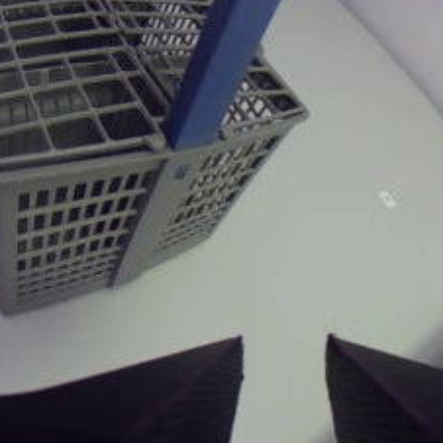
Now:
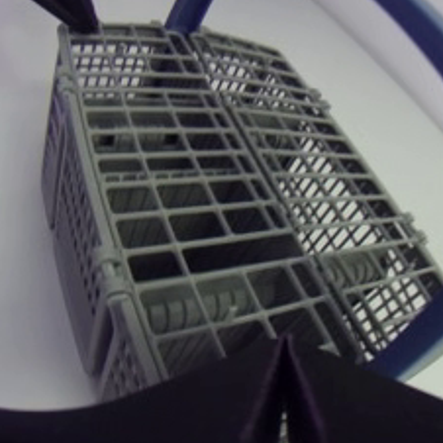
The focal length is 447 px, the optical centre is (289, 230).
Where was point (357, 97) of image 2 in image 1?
[303, 23]
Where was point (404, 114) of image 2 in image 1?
[352, 42]
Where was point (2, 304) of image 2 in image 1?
out of view
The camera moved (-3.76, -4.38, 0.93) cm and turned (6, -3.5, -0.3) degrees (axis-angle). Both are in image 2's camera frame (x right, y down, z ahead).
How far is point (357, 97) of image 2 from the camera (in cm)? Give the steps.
Match in image 1: (303, 23)
Lens distortion: too large to triangulate
Depth by eye: about 60.3 cm
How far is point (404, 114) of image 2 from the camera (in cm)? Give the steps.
Match in image 1: (352, 42)
Lens distortion: too large to triangulate
Depth by eye: about 64.6 cm
